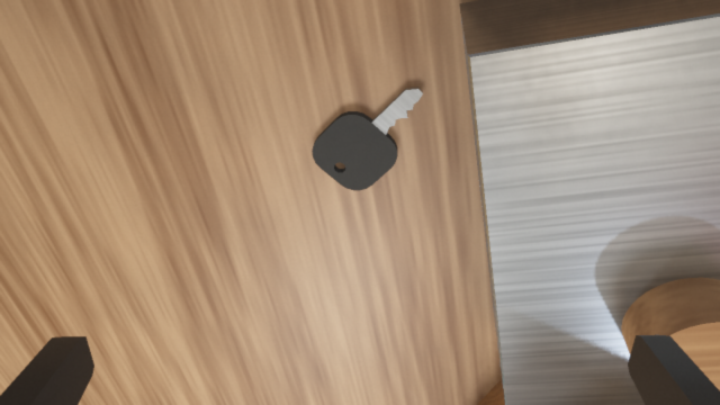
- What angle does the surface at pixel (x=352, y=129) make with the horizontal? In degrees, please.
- 0°
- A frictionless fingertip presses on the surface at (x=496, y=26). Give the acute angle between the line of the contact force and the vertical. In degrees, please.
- 90°
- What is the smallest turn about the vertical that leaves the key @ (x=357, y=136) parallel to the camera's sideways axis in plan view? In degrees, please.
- 48°
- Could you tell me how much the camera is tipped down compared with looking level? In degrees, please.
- 56°
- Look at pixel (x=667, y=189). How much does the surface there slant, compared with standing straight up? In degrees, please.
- 90°
